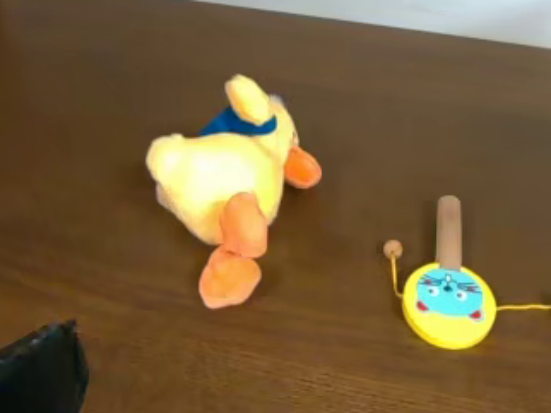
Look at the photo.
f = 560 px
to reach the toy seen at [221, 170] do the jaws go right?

No.

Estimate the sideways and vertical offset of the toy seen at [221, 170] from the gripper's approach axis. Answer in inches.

2.8 to the left, 2.8 down

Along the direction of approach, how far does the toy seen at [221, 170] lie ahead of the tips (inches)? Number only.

7.8

